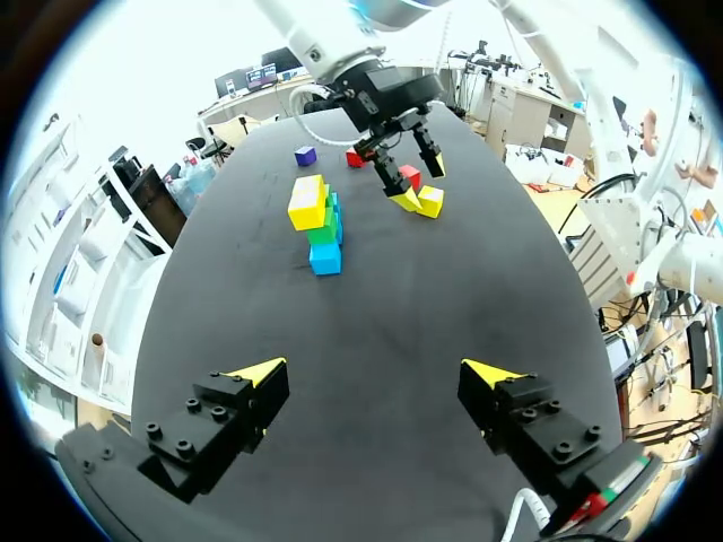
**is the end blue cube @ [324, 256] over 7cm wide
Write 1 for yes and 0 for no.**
0

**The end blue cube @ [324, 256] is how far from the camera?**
About 26.1cm.

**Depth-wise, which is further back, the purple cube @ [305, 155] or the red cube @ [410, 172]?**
Farther: the purple cube

